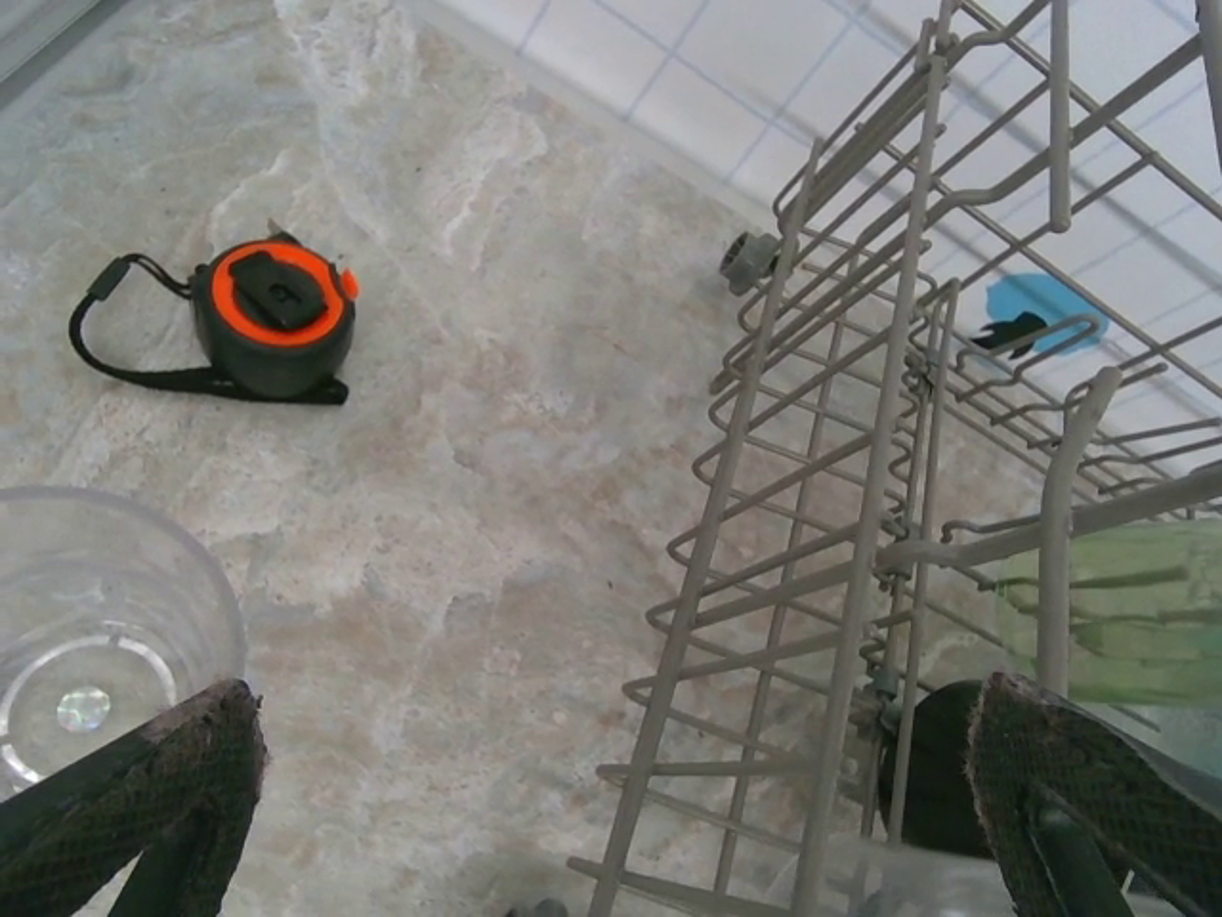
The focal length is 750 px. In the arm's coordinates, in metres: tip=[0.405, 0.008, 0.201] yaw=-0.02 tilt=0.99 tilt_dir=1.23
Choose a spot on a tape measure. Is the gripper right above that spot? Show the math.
Tape measure: pixel (273, 306)
Going straight down, the gripper lands at: (369, 778)
Gap right in the picture ≈ -0.058 m
Gap up in the picture ≈ 0.153 m
Picture right, in the arm's axes = (cos(yaw), sin(yaw)) = (cos(-0.02), sin(-0.02)) = (1.000, -0.020)
Picture up, in the arm's axes = (-sin(yaw), cos(yaw)) = (0.020, 1.000)
Move = gap right * picture right + gap up * picture up = -0.058 * (1.000, -0.020) + 0.153 * (0.020, 1.000) = (-0.055, 0.154) m
New position = tip + move = (0.405, 0.008) + (-0.055, 0.154) = (0.350, 0.162) m
Distance to move = sqrt((-0.055)^2 + 0.154^2) = 0.164 m
Lined up (within 0.02 m)? 0.164 >= 0.02, so no
